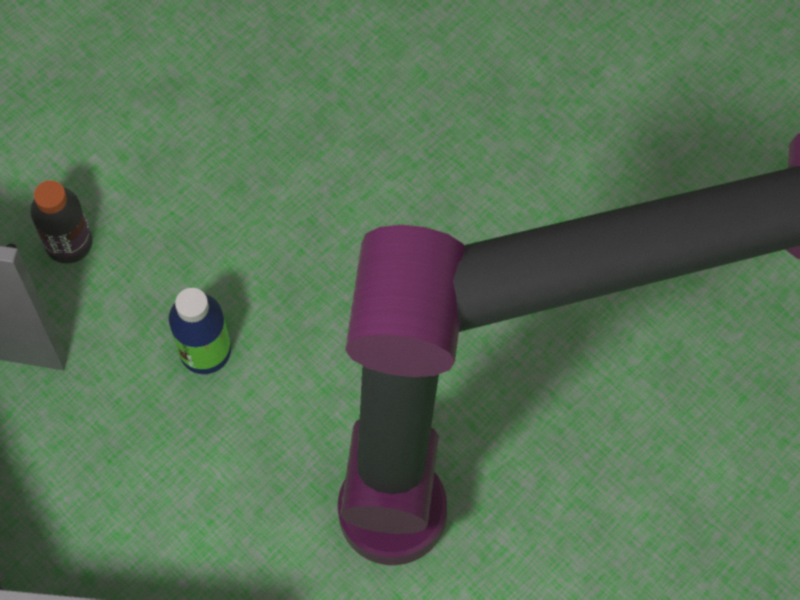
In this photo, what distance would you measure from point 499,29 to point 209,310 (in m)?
0.478

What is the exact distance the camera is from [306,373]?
6.645ft

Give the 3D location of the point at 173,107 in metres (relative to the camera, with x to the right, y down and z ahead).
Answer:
(-0.239, -0.203, 2.148)

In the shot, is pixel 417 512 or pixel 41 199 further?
pixel 41 199

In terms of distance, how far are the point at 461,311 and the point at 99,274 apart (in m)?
0.700

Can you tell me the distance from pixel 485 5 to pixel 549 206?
24.9 cm

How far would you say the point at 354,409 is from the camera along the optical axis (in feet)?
6.592

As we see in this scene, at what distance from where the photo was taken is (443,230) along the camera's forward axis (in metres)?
2.085

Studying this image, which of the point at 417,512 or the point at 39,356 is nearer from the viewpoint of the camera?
the point at 417,512

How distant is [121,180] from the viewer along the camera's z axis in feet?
6.940

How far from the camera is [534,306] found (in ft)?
4.918

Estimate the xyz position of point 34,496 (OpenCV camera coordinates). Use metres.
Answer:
(-0.356, 0.191, 1.980)

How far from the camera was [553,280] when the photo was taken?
1.492 meters

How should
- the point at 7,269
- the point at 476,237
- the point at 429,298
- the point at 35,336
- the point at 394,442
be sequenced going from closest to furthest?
the point at 429,298 < the point at 394,442 < the point at 7,269 < the point at 35,336 < the point at 476,237

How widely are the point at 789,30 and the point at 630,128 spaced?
210 millimetres

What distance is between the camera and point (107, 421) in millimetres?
2010

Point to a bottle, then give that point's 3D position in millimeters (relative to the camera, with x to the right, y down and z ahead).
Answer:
(199, 332), at (-192, 31, 1943)

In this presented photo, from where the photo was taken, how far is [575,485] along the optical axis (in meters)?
1.973
